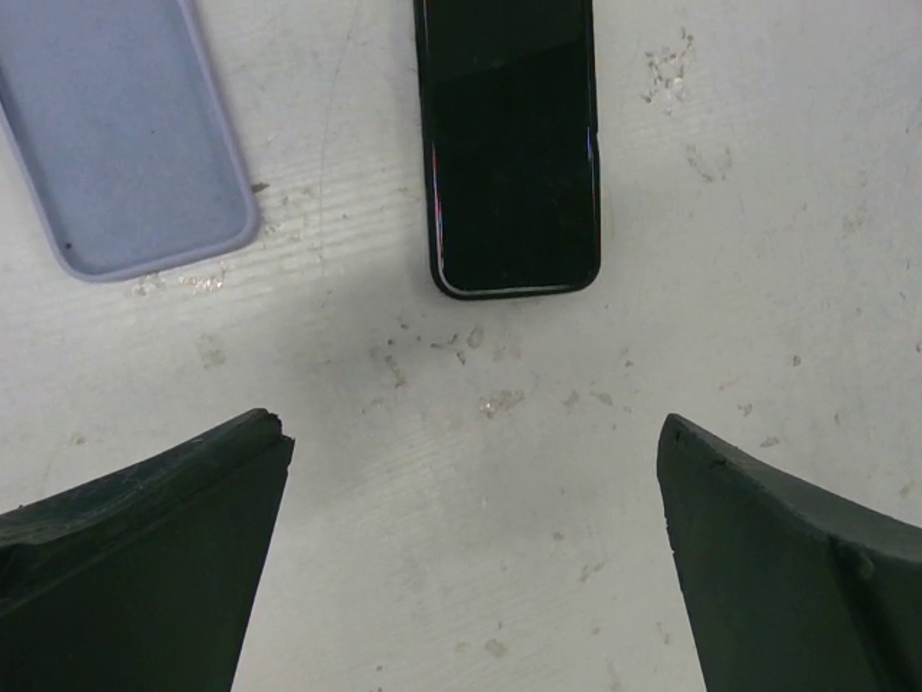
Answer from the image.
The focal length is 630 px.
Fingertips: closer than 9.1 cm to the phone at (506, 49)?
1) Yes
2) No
2
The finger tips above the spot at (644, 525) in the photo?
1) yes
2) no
1
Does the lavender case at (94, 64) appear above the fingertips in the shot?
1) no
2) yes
2
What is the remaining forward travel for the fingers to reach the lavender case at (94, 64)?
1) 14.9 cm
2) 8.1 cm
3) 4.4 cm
1
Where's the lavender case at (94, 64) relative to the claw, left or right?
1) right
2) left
2
